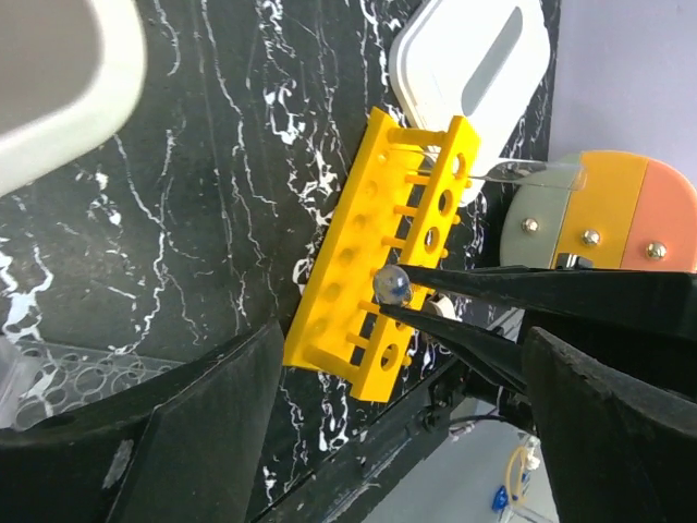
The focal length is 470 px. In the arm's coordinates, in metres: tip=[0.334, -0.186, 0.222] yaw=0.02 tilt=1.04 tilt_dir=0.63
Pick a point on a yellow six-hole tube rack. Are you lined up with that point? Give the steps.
Yellow six-hole tube rack: pixel (326, 338)
Going straight down, the gripper lands at: (105, 221)
Offset right in the image ~ 0.145 m
Offset up in the image ~ -0.132 m
Image right, in the arm's axes = (cos(yaw), sin(yaw)) = (cos(0.02), sin(0.02)) = (1.000, 0.020)
Image up, in the arm's axes = (-sin(yaw), cos(yaw)) = (-0.020, 1.000)
Move = offset right * image right + offset up * image up = 0.145 * (1.000, 0.020) + (-0.132) * (-0.020, 1.000) = (0.148, -0.129) m
Goal = tip + move = (0.334, -0.186) + (0.148, -0.129) = (0.482, -0.315) m
Distance to move = sqrt(0.148**2 + (-0.129)**2) = 0.196 m
Lined up (within 0.02 m)? 0.196 >= 0.02, so no
